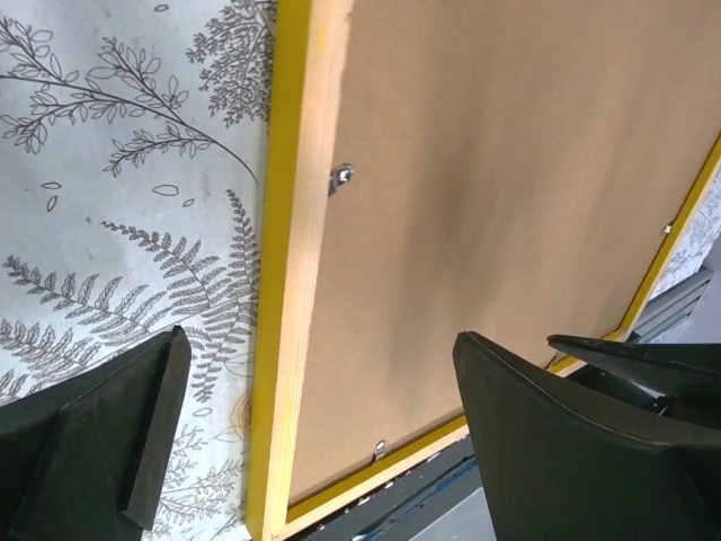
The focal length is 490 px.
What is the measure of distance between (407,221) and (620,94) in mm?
173

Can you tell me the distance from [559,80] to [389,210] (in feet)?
0.388

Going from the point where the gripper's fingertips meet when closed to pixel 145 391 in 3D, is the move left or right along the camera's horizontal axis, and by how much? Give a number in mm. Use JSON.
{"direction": "left", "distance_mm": 38}

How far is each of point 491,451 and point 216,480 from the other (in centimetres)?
17.8

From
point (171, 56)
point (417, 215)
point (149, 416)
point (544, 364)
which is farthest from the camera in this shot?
point (544, 364)

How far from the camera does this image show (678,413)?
27.1 centimetres

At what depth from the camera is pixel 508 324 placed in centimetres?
35.1

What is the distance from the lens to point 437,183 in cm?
22.8

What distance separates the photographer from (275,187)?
0.174 m

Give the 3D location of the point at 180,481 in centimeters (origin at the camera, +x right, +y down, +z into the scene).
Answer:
(-8.8, 10.3, 22.8)

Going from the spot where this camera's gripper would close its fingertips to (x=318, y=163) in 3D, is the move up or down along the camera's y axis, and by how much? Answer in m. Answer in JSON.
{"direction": "up", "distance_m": 0.057}

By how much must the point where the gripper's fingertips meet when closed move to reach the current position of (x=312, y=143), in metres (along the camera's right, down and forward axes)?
(-0.004, -0.063, 0.014)

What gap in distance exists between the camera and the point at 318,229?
0.183 meters

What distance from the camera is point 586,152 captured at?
30.7 cm

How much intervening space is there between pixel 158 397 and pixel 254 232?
0.274 ft

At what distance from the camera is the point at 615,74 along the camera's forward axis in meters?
0.285

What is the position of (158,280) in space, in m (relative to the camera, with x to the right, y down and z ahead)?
(-0.073, 0.003, 0.169)

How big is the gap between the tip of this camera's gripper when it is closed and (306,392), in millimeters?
100

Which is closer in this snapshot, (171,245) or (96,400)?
(96,400)

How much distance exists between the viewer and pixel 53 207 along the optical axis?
13.6 centimetres

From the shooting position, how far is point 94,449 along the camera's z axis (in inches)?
3.35

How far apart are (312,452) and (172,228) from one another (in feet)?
0.530

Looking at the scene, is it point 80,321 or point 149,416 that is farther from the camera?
point 80,321

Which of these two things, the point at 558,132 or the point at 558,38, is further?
the point at 558,132

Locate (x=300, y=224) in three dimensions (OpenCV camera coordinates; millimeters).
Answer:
(-22, -17, 175)

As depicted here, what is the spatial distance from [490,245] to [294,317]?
140 millimetres

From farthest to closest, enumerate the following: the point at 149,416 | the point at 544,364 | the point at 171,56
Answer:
1. the point at 544,364
2. the point at 171,56
3. the point at 149,416
